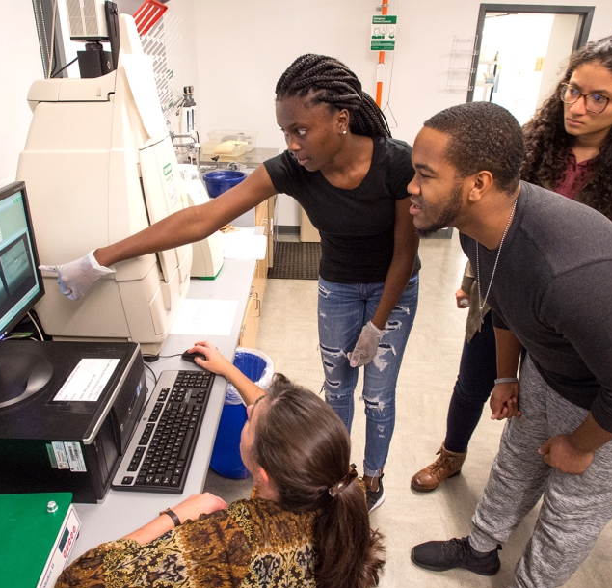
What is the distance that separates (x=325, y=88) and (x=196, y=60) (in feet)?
11.7

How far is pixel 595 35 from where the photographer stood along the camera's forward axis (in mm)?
4228

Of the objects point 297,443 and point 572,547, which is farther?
point 572,547

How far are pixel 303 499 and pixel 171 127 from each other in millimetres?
2724

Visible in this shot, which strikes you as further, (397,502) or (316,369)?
(316,369)

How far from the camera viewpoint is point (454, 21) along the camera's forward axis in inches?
162

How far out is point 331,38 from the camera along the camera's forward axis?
13.6ft

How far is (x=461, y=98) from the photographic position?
4385 millimetres

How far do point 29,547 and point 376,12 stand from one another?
14.5ft

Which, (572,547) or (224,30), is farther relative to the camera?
(224,30)

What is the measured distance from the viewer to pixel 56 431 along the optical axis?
85 centimetres

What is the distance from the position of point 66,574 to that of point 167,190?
96 cm

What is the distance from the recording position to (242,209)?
1.36 meters

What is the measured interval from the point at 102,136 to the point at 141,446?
0.73m

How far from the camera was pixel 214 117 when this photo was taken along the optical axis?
4.42 m

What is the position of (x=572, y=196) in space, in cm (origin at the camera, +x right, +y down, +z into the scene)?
(75, -28, 135)

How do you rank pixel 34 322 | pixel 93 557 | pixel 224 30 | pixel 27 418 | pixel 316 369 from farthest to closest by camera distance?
pixel 224 30 > pixel 316 369 > pixel 34 322 > pixel 27 418 > pixel 93 557

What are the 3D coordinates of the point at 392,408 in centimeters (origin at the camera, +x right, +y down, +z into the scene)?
(30, 39, 165)

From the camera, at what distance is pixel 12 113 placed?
1.53 metres

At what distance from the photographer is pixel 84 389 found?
3.11 ft

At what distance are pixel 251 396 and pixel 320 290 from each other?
48cm

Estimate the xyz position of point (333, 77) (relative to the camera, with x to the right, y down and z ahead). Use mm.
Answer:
(66, -510, 1140)

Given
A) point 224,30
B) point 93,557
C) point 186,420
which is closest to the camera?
point 93,557
